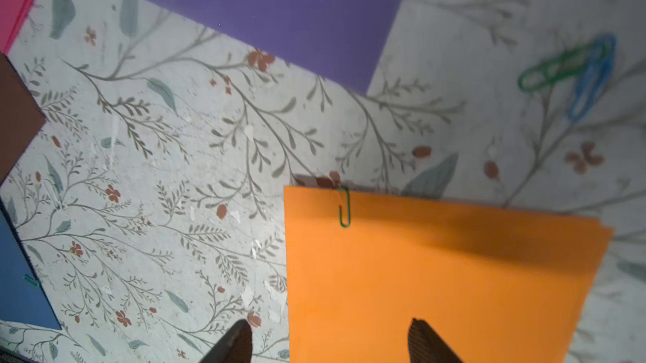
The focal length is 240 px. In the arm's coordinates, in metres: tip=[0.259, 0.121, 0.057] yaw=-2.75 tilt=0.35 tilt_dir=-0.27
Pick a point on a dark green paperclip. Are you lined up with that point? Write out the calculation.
Dark green paperclip: at (564, 66)
Spot straight below the gripper: (358, 268)
Offset right in the image: about 0.079 m
Offset up in the image: about 0.096 m
Image right, in the arm's axes = (cos(yaw), sin(yaw)) = (cos(-2.75), sin(-2.75)) = (-0.924, -0.382)
Image up, in the arm's axes = (-sin(yaw), cos(yaw)) = (0.382, -0.924)
Move = offset right * image right + offset up * image up = 0.079 * (-0.924, -0.382) + 0.096 * (0.382, -0.924) = (-0.036, -0.119) m
Goal = tip + move = (0.259, 0.121) + (-0.036, -0.119) = (0.223, 0.002) m
Distance to move = sqrt((-0.036)^2 + (-0.119)^2) = 0.124 m
Lined up (within 0.02 m)? 0.124 >= 0.02, so no
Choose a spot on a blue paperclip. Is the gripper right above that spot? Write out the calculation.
Blue paperclip: at (596, 76)
Spot straight below the gripper: (358, 268)
Offset right in the image: about 0.090 m
Offset up in the image: about 0.092 m
Image right, in the arm's axes = (cos(yaw), sin(yaw)) = (cos(-2.75), sin(-2.75)) = (-0.924, -0.382)
Image up, in the arm's axes = (-sin(yaw), cos(yaw)) = (0.382, -0.924)
Move = offset right * image right + offset up * image up = 0.090 * (-0.924, -0.382) + 0.092 * (0.382, -0.924) = (-0.048, -0.119) m
Goal = tip + move = (0.259, 0.121) + (-0.048, -0.119) = (0.211, 0.002) m
Distance to move = sqrt((-0.048)^2 + (-0.119)^2) = 0.128 m
Lined up (within 0.02 m)? 0.128 >= 0.02, so no
